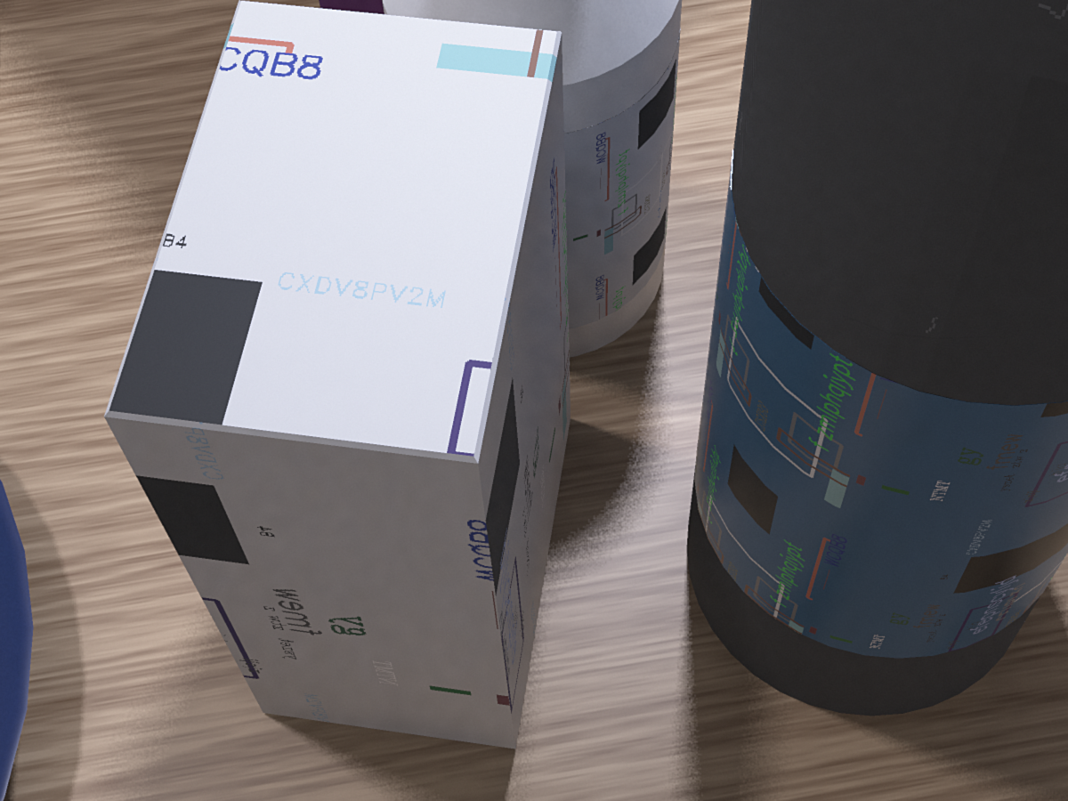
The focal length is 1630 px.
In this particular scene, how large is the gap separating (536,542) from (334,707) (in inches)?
2.48

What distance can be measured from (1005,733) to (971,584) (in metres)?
0.084

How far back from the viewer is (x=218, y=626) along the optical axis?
1.158 feet

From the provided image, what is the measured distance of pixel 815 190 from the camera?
0.801ft

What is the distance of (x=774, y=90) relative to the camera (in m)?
0.242

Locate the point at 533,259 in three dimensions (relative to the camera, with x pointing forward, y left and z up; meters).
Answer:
(0.309, 0.000, 0.027)

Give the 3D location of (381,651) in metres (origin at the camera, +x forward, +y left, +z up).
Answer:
(0.351, 0.033, -0.054)

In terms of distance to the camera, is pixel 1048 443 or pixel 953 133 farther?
pixel 1048 443

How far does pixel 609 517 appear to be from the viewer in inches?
16.83

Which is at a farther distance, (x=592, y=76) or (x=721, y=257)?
(x=592, y=76)

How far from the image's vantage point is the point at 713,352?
1.086ft

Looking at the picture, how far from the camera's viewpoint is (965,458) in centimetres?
28.1

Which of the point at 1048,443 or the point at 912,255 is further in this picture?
the point at 1048,443

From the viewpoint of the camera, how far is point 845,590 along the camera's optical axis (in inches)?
13.34

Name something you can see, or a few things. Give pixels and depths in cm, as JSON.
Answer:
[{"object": "box", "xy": [364, 364], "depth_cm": 27.4}]

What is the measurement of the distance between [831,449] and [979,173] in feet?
0.288

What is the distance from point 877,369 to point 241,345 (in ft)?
0.348

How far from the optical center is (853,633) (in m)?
0.356
